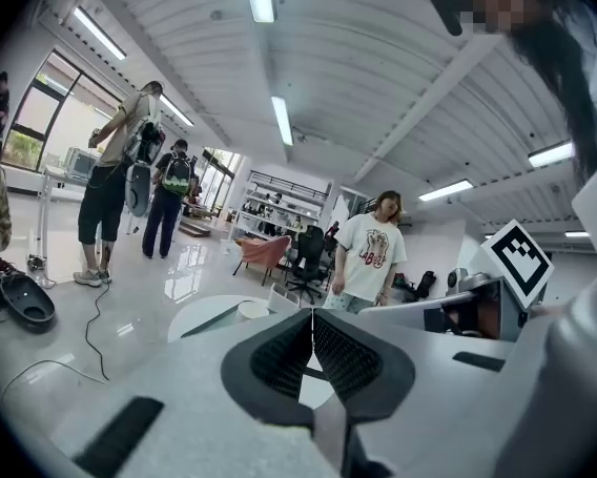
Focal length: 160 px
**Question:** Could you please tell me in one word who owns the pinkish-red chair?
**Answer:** Unknown

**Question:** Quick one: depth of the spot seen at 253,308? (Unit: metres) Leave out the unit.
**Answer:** 0.40

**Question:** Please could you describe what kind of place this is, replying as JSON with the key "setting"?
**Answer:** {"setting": "indoor workshop or office space"}

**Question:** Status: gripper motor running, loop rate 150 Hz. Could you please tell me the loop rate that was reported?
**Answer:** The reported loop rate is 150 Hz.

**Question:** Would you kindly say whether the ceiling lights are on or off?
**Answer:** They are on.

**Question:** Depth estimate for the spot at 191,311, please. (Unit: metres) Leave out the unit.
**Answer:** 0.41

